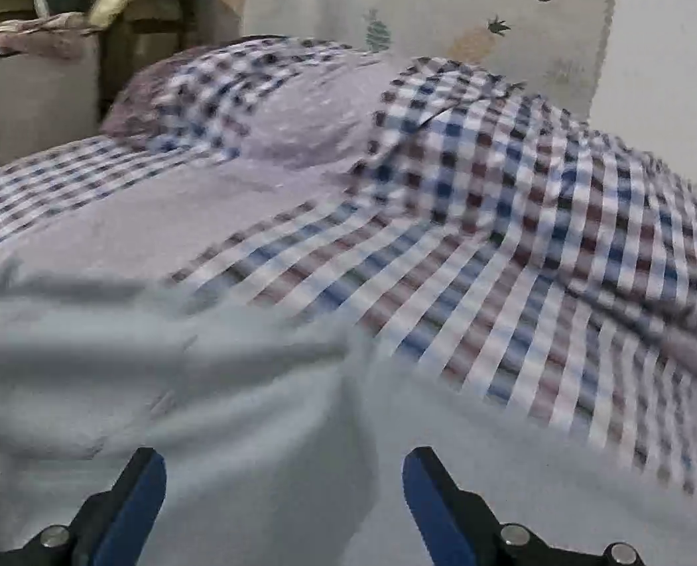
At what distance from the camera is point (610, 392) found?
0.401m

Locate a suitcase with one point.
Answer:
[29,85]

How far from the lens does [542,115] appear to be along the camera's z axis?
643 mm

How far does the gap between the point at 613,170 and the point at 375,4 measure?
776 millimetres

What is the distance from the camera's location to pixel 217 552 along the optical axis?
0.197 meters

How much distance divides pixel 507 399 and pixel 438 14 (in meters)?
0.966

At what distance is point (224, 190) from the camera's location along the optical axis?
592mm

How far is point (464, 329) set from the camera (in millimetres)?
434

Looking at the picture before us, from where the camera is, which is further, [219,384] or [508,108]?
[508,108]

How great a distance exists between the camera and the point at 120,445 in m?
0.232

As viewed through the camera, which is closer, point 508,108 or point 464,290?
point 464,290

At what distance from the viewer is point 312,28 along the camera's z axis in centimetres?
103.6

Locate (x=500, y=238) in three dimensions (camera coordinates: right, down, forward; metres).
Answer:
(0.230, -0.073, 0.590)

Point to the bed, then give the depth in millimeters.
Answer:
[527, 257], 573 millimeters

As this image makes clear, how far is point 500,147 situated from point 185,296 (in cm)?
47.4

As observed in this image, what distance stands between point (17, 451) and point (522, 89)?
95.0 centimetres

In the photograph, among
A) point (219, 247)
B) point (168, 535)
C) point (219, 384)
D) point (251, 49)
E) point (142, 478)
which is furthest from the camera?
point (251, 49)

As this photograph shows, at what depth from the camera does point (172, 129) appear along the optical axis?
2.341 feet

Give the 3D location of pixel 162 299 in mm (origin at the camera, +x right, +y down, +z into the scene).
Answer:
(-181, 12, 372)
